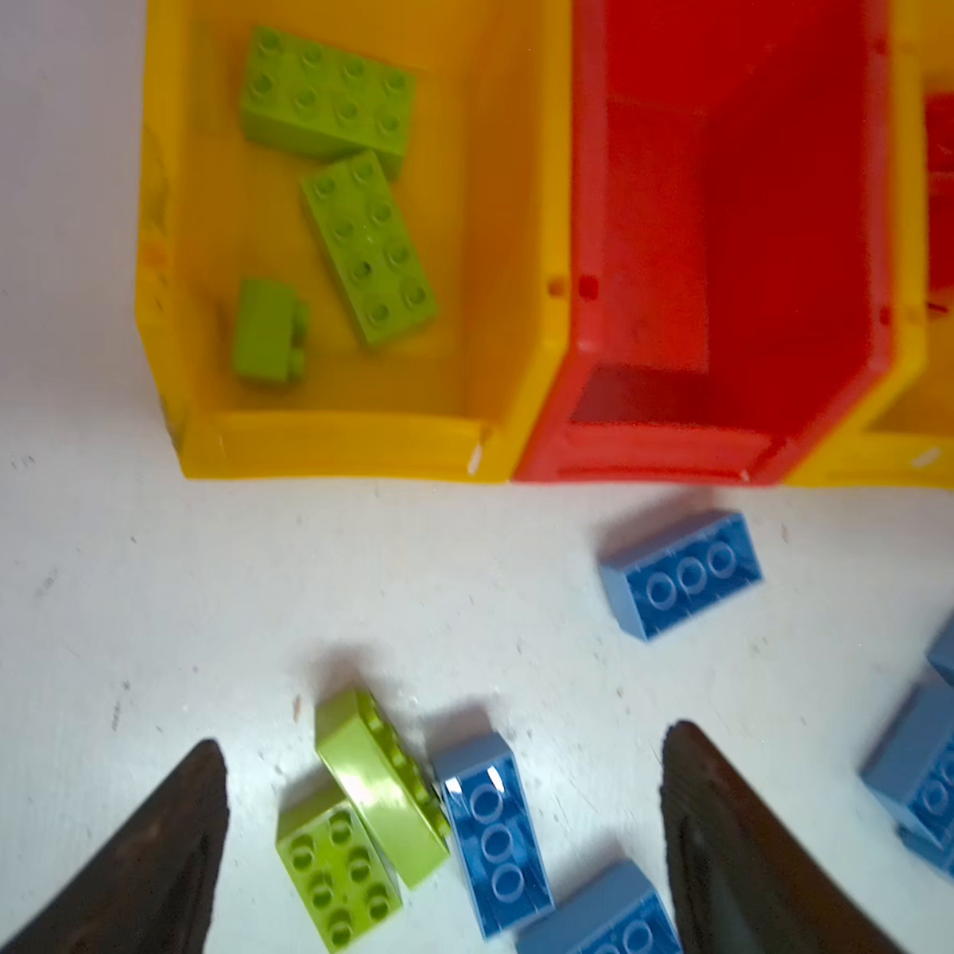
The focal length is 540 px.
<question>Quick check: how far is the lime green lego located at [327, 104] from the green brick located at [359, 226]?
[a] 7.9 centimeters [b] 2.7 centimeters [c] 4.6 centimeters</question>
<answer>c</answer>
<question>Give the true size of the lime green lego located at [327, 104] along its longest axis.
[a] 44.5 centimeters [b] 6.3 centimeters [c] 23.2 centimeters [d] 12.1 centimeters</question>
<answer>b</answer>
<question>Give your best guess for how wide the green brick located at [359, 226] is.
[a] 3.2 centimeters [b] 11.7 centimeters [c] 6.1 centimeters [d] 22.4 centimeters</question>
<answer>a</answer>
